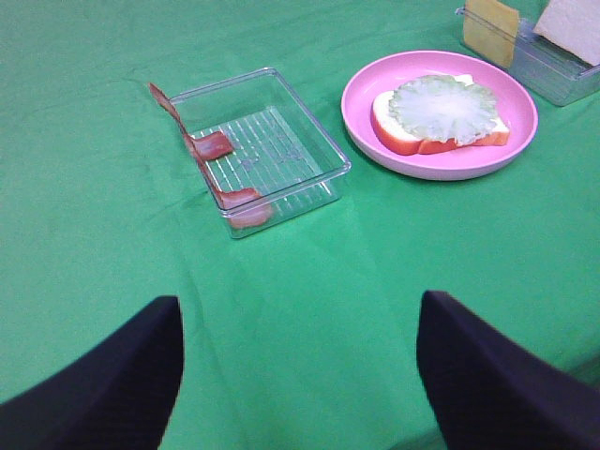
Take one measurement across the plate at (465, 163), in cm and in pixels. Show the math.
Physical size ≈ 20.6 cm
Opposite edges: (342, 99), (535, 131)
Size in the image = √((535 − 342)² + (131 − 99)²) = 196 px
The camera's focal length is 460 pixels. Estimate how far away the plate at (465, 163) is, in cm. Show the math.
Depth = focal length × physical size / size in the image = 460 × 20.6 / 196 = 48.3 cm
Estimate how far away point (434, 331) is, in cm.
10.8
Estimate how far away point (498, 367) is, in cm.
8.1
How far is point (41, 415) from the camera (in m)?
0.07
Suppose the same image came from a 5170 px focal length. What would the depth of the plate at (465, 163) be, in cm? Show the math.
Depth = focal length × physical size / size in the image = 5170 × 20.6 / 196 = 543.4 cm
